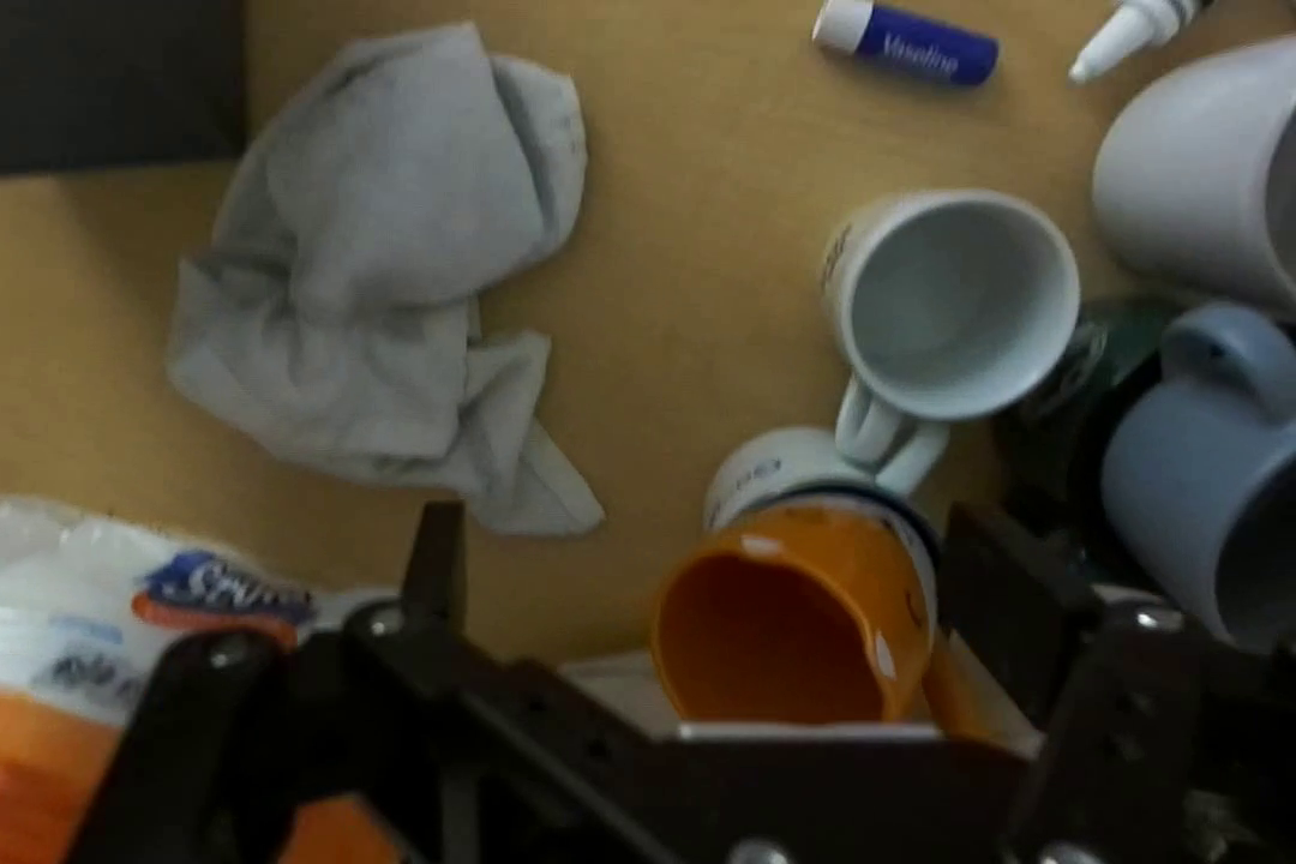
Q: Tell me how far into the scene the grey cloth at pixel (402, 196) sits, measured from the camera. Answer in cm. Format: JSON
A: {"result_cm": 33.4}
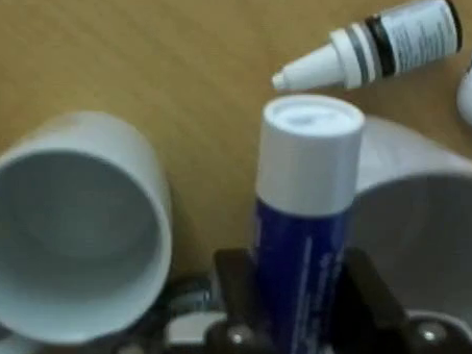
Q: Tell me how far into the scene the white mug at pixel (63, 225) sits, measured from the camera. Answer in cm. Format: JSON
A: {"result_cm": 34.9}
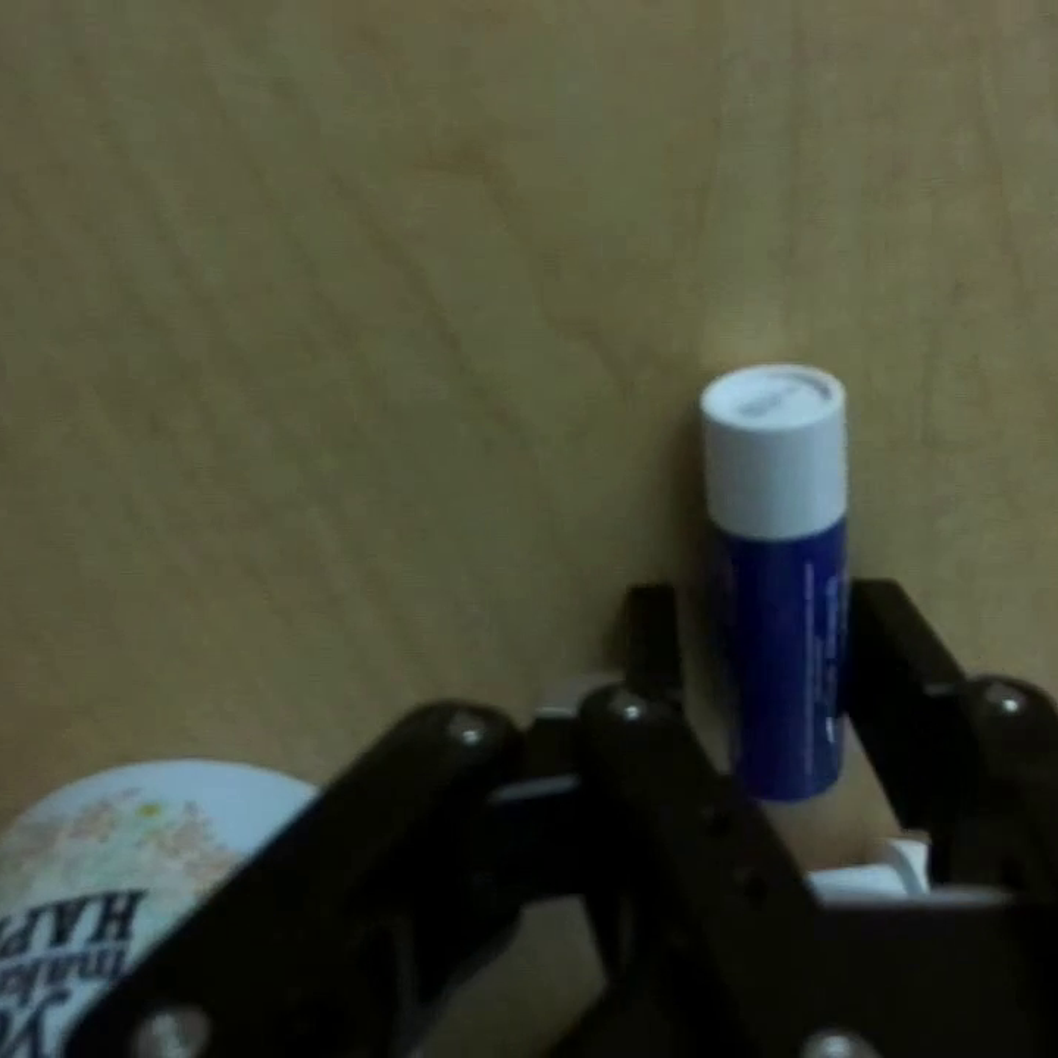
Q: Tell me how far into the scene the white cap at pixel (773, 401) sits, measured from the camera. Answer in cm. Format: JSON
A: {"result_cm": 14.5}
